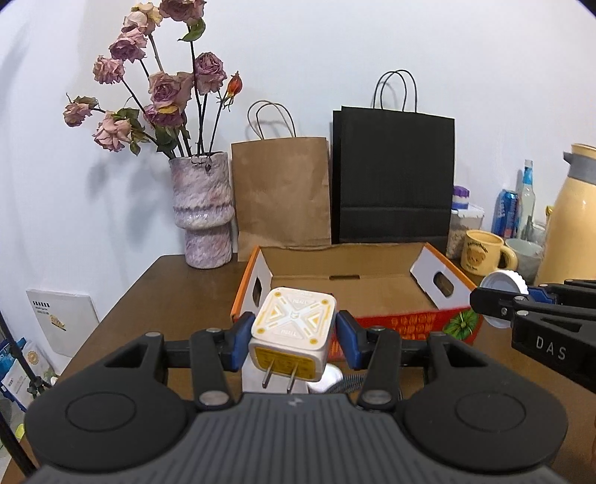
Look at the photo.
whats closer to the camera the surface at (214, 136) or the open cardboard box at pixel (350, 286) the open cardboard box at pixel (350, 286)
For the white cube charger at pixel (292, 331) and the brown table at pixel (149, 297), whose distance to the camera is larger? The brown table is farther.
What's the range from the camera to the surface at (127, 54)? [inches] Somewhere near 12.1 in.
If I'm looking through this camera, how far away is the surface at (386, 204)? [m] It's about 0.550 m away.
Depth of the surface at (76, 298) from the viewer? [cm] 74.9 cm, roughly.
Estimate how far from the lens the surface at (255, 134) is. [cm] The depth is 60.1 cm.
